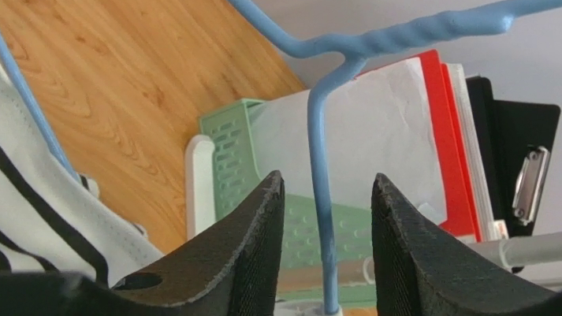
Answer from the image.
Farther one, the spot at pixel 153,283 or the spot at pixel 125,115?
=> spot at pixel 125,115
Farther one, the spot at pixel 504,188 or the spot at pixel 361,228?
=> spot at pixel 504,188
Estimate how far from the lens the spot at pixel 140,80 is. I need it in cm. Digits only.
=> 64.2
How far does the spot at pixel 279,149 sit from the spot at pixel 372,103 (cm)? Digits only.
=> 12.7
how far apart the spot at pixel 125,115 and the spot at pixel 153,283
I need it in cm. Digits only.
=> 56.8
From where this photo was taken, how far away is the spot at pixel 372,103 (cm)? Digits only.
=> 57.3
